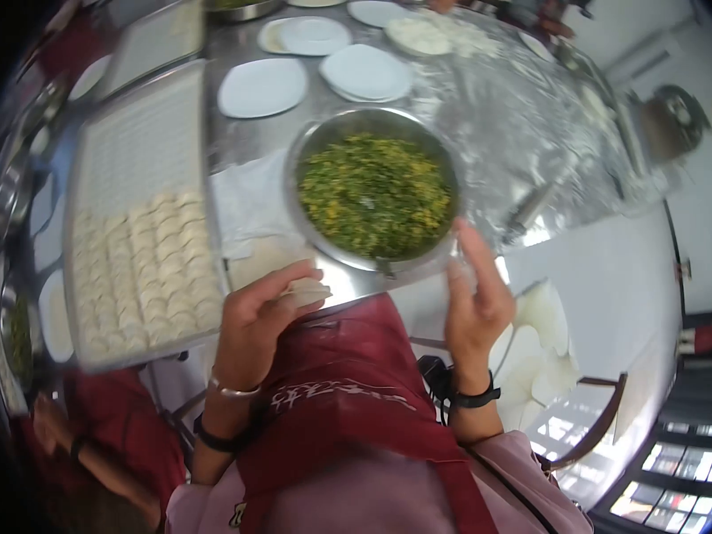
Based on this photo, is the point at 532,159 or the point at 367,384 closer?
the point at 367,384

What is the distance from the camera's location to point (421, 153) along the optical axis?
46.2 cm

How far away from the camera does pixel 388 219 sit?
42.9 centimetres

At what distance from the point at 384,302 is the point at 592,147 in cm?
101.5

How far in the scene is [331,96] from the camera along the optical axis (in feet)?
1.575

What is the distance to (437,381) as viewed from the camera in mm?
307

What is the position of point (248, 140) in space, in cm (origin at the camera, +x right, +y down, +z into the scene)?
(-20.2, -23.1, 44.1)

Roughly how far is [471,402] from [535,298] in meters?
0.529

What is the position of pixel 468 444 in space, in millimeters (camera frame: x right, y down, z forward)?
(132, 219, 265)

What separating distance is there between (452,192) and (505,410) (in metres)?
0.557

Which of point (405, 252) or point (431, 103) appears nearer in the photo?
point (405, 252)

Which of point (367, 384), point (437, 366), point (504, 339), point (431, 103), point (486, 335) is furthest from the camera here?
point (504, 339)

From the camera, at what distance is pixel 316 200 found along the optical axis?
39.1 cm

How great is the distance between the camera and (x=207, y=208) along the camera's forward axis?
0.390 m

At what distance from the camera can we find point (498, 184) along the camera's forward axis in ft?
1.741

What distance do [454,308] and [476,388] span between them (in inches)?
4.01

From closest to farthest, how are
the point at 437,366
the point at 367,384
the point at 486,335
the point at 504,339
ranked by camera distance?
1. the point at 486,335
2. the point at 437,366
3. the point at 367,384
4. the point at 504,339

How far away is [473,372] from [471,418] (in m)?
0.092

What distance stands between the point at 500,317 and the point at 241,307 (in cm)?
22.6

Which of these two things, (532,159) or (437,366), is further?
(532,159)

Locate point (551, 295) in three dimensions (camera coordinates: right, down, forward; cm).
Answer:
(56.7, 8.4, 65.3)

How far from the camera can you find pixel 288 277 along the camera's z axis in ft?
0.839

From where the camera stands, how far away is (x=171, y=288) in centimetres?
37.4
